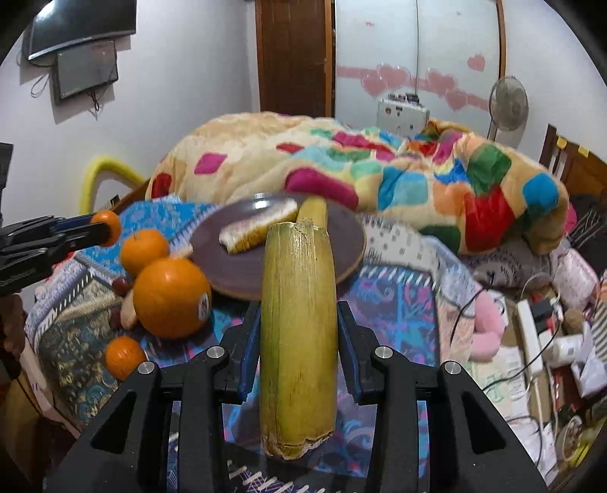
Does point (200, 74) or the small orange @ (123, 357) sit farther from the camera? Point (200, 74)
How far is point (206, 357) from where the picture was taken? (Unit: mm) 69 millimeters
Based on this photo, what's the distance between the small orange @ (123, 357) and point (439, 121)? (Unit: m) 1.180 meters
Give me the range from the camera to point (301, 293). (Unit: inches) 3.9 inches
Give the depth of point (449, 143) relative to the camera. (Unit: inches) 23.9 inches
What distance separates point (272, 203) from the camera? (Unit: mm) 322 millimeters
